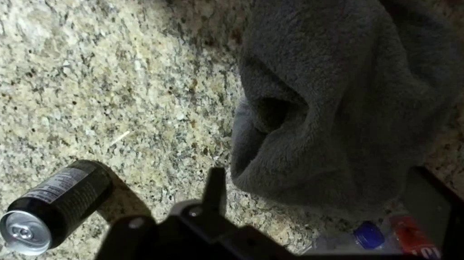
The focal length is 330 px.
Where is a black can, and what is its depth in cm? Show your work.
Location: (57, 206)
Edge pixels: (40, 183), (74, 230)
Size in the image = √((74 − 40)² + (230 − 183)²) = 58 px
Real size ≈ 6.3 cm
Distance from the camera = focal length × real size ÷ size in the image = 330 × 6.3 ÷ 58 = 35.8 cm
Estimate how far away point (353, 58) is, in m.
0.262
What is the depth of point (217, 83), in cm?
37.9
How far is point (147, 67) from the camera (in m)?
0.381
